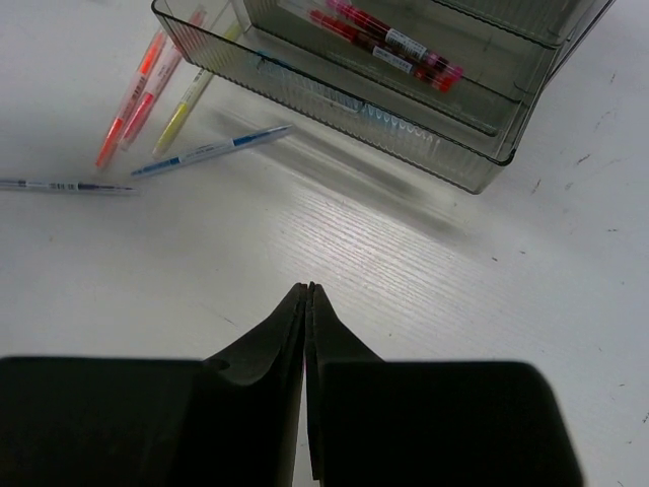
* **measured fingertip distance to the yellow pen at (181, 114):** 10.5 inches
